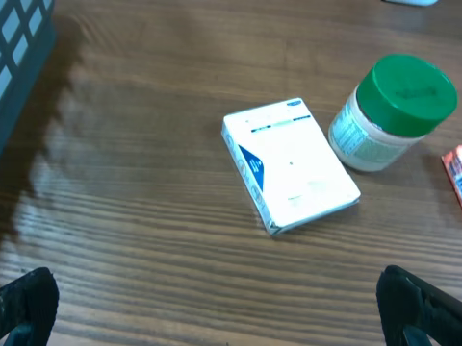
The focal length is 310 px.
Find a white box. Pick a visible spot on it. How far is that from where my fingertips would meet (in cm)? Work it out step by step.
Where the fingertips would meet: at (216, 284), depth ≈ 9.5 cm
White box: at (300, 185), depth ≈ 25.2 cm
Forward = object depth − fingertip depth = 25.2 − 9.5 = 15.7 cm
Right of the fingertips ≈ 6.7 cm
Down from the fingertips ≈ -2.4 cm
Total distance = √(forward² + right² + down²) = √(15.7² + 6.7² + (-2.4)²) = 17.2 cm
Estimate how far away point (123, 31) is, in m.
0.35
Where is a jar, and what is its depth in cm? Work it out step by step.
Location: (403, 99)
Opposite edges: (360, 84), (417, 141)
Apparent size = √((417 − 360)² + (141 − 84)²) = 81 px
Real size ≈ 6.2 cm
Distance from the camera = focal length × real size / apparent size = 310 × 6.2 / 81 = 23.7 cm
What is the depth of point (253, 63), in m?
0.35
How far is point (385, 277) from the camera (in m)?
0.09
